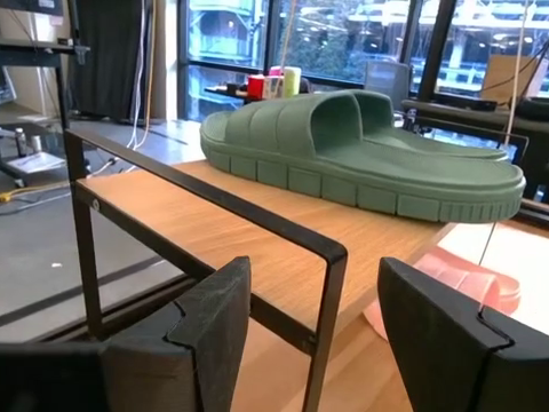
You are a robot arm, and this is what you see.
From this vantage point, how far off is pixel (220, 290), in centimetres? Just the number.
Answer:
8.2
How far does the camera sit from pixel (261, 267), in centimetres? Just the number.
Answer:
16.4
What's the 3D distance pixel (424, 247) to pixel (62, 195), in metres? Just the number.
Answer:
2.945
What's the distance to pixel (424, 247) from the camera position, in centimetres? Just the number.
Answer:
19.6
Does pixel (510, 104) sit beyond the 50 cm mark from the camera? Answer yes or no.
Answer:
Yes.
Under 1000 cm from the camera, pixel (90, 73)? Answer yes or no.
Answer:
Yes.
